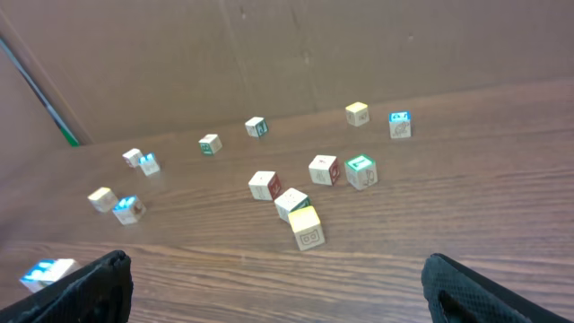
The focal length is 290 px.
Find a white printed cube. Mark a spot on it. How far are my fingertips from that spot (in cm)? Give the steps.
Where the fingertips would meet: at (283, 267), depth ≈ 9.5 cm
White printed cube: at (361, 178), depth ≈ 36.5 cm
Ahead = object depth - fingertip depth = 36.5 - 9.5 = 27.0 cm
Right of the fingertips ≈ 9.7 cm
Down from the fingertips ≈ -1.2 cm
Straight-line distance = √(ahead² + right² + down²) = √(27.0² + 9.7² + (-1.2)²) = 28.7 cm
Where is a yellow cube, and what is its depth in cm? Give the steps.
Pixel: (303, 218)
Edge pixels: (300, 209), (313, 247)
Size in the image = √((313 - 300)² + (247 - 209)²) = 40 px
Real size ≈ 4.2 cm
Depth = focal length · real size / size in the image = 290 · 4.2 / 40 = 30.4 cm
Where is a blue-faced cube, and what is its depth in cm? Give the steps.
Pixel: (399, 117)
Edge pixels: (399, 112), (400, 137)
Size in the image = √((400 - 399)² + (137 - 112)²) = 25 px
Real size ≈ 3.8 cm
Depth = focal length · real size / size in the image = 290 · 3.8 / 25 = 44.1 cm
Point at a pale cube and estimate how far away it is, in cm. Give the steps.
Pixel: (264, 183)
Edge pixels: (248, 186), (280, 186)
Size in the image = 280 - 248 = 32 px
Real size ≈ 4.4 cm
Depth = focal length · real size / size in the image = 290 · 4.4 / 32 = 39.9 cm
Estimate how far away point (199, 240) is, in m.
0.38
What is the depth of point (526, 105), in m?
0.43
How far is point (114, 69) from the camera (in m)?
0.74
